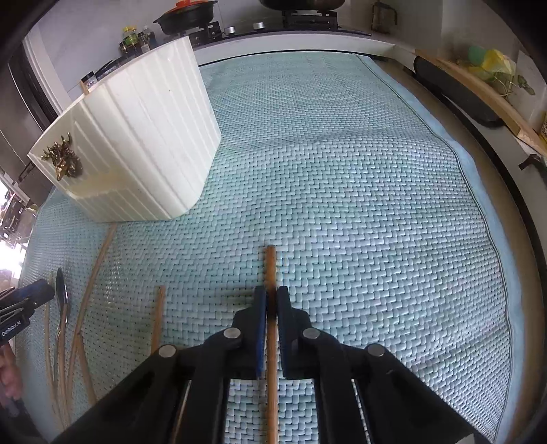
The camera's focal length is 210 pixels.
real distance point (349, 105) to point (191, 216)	23.6 centimetres
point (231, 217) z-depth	15.7 centimetres
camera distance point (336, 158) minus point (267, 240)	2.8 centimetres
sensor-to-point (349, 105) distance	22.2 centimetres
